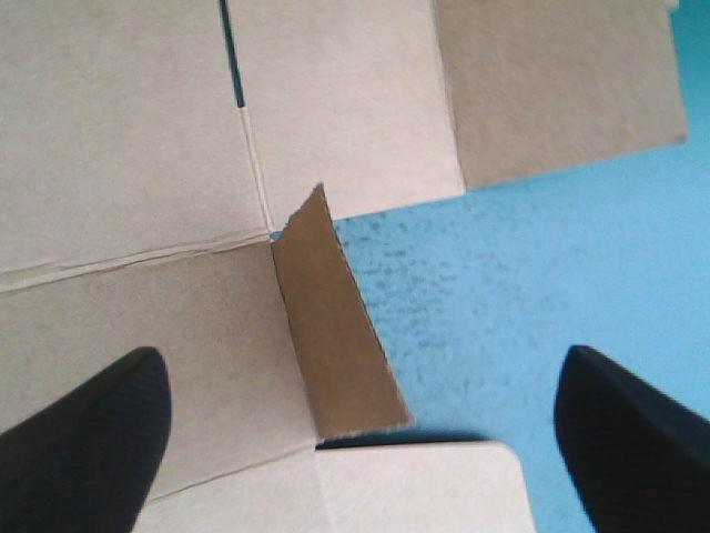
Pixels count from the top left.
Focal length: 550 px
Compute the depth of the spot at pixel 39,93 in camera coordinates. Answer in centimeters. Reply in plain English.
Measured from the camera, the spot at pixel 39,93 is 23.7 cm away.
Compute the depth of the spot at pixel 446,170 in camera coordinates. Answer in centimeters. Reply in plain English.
Measured from the camera, the spot at pixel 446,170 is 29.0 cm away.
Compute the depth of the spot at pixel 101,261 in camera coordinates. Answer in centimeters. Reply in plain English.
Measured from the camera, the spot at pixel 101,261 is 24.1 cm away.
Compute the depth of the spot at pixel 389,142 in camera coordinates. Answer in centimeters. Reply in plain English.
Measured from the camera, the spot at pixel 389,142 is 28.2 cm away.
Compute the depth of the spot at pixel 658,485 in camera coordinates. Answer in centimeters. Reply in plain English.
Measured from the camera, the spot at pixel 658,485 is 8.5 cm away.
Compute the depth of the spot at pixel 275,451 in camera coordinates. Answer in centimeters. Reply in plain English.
Measured from the camera, the spot at pixel 275,451 is 26.0 cm away.
